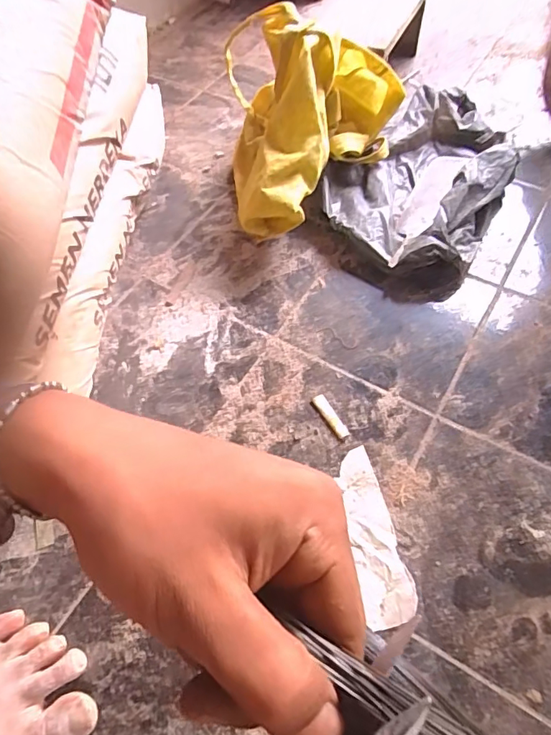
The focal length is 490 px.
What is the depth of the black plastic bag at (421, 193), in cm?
67.1
